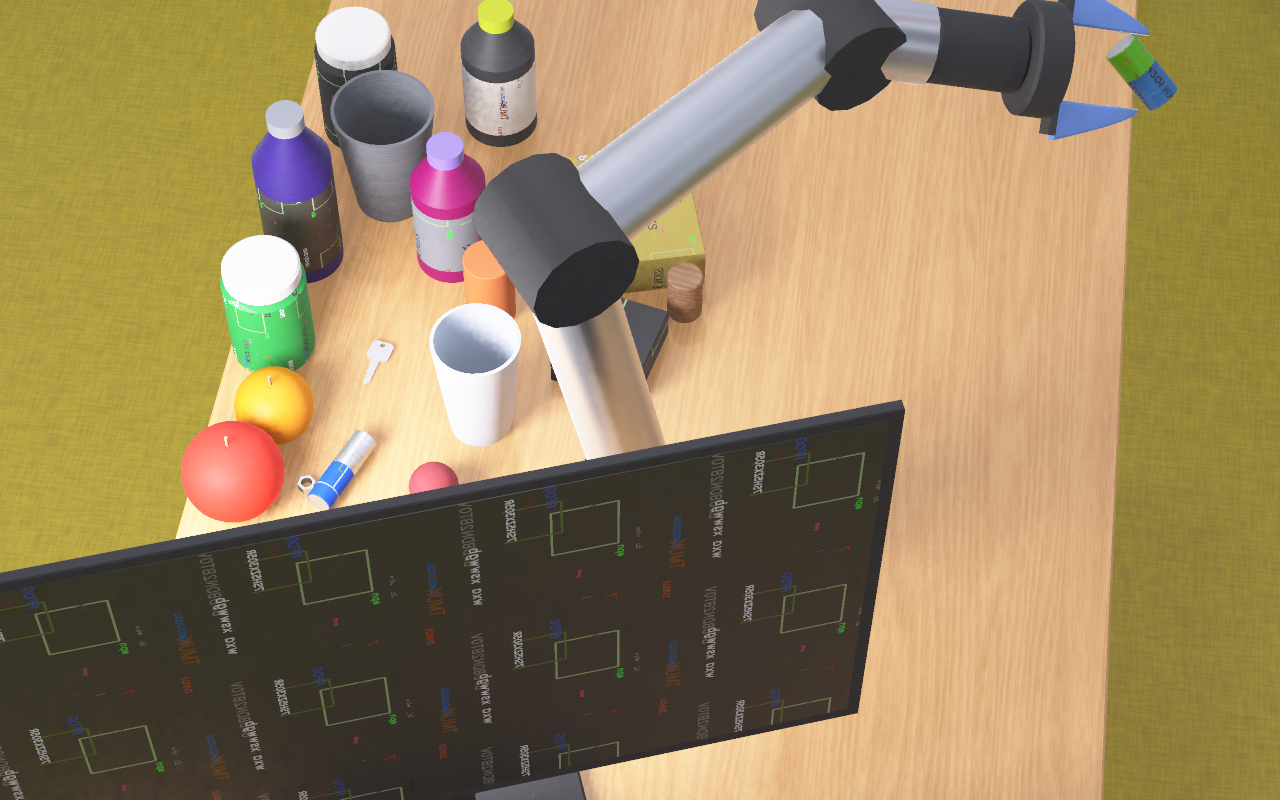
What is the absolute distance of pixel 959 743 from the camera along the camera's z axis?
1.966 m

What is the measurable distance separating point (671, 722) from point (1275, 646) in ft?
4.219

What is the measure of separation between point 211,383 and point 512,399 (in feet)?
3.577

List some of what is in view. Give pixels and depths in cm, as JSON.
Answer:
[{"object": "cup", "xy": [383, 138], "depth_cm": 225.6}, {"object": "bottle", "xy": [298, 190], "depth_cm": 211.6}]

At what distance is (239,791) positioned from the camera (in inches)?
68.92

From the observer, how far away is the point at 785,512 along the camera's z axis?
162.7 centimetres

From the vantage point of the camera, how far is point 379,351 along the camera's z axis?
216.9 cm

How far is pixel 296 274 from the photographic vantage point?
2.080 metres

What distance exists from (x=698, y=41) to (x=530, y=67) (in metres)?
0.202

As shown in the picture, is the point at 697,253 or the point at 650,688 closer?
the point at 650,688

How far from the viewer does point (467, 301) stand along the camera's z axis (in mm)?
2172

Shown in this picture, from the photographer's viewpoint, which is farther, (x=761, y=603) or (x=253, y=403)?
(x=253, y=403)

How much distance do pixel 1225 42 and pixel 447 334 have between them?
169.3 centimetres

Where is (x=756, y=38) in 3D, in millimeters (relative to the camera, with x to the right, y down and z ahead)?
(79, -244, 1769)

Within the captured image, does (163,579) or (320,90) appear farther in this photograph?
(320,90)

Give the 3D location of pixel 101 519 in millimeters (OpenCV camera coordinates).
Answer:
(-614, 136, 2990)

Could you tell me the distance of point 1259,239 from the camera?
3.240m

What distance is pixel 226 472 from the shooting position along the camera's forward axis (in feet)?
6.625
